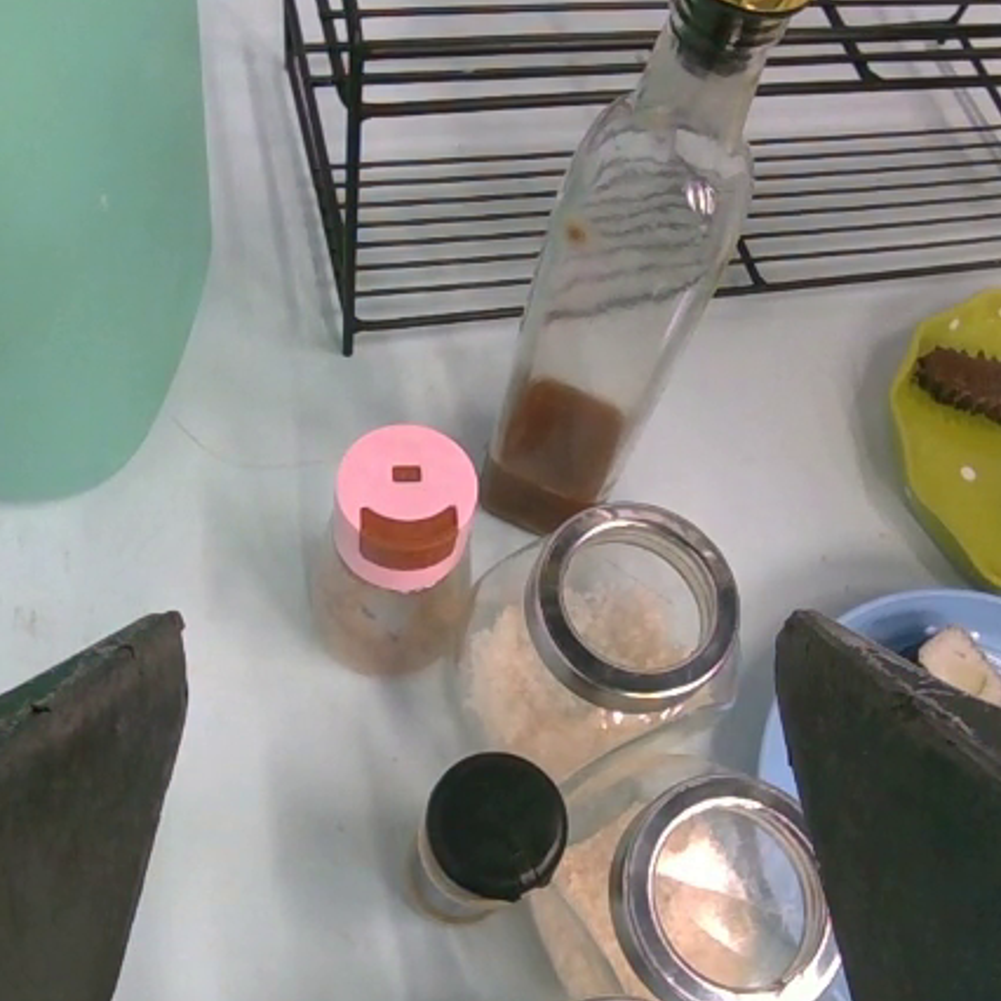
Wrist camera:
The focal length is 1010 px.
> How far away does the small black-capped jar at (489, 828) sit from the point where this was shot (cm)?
About 28.6 centimetres.
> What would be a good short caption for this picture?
Two dark gripper fingers hover over a pale surface crowded with jars, a glass bottle and colorful plates.
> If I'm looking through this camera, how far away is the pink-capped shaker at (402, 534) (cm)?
About 32.3 centimetres.
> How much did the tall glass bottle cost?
I can't tell what the bottle cost, since no price is visible in the photo.
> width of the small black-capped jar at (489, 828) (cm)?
About 4.3 centimetres.
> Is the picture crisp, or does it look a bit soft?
It looks a bit soft and grainy, though the main objects are still easy to make out.
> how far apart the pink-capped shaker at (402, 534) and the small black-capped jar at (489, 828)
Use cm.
About 9.4 centimetres.
